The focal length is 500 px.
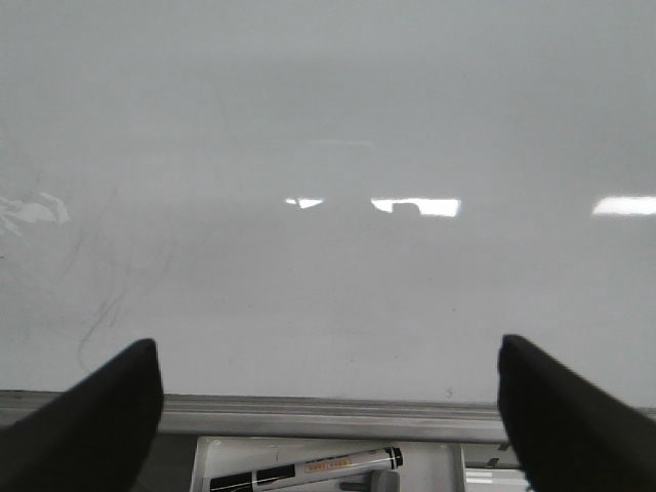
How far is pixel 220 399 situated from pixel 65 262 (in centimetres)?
10.1

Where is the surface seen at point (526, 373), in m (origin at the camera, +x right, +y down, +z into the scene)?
(0.039, 0.028, 0.101)

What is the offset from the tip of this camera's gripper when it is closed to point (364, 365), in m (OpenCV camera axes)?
(0.015, 0.033, 0.131)

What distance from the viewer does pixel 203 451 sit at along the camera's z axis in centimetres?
37.7

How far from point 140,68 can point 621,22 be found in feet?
0.696

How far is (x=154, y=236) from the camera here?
24.1cm

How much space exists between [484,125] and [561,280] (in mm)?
82

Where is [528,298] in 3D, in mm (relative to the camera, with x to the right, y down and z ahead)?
(94, 30, 241)

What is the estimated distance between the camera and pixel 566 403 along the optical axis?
0.087m

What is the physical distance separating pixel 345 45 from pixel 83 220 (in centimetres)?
14.8

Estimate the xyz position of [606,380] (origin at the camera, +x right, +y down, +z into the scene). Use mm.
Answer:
(133, 71, 246)

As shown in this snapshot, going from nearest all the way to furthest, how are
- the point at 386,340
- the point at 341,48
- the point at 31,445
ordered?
the point at 31,445 < the point at 341,48 < the point at 386,340

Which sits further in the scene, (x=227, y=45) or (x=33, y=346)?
(x=33, y=346)

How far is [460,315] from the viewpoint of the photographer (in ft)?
0.797

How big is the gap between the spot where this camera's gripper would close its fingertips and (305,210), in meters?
0.128

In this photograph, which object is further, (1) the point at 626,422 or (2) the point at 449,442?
(2) the point at 449,442

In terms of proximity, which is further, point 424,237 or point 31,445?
point 424,237

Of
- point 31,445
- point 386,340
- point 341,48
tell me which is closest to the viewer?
point 31,445

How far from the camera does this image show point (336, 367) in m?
0.249

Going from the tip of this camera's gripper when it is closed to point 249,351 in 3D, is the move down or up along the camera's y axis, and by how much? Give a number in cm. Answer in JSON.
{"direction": "down", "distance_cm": 2.5}

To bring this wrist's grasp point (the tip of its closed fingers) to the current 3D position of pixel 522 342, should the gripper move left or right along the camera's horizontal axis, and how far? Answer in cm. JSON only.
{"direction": "right", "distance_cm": 4.1}

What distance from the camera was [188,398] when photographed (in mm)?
253

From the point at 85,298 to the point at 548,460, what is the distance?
22.3cm

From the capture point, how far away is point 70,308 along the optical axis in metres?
0.249

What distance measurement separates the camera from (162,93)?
0.755ft

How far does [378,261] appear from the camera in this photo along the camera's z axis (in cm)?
24.0

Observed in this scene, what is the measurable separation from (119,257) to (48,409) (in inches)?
6.70
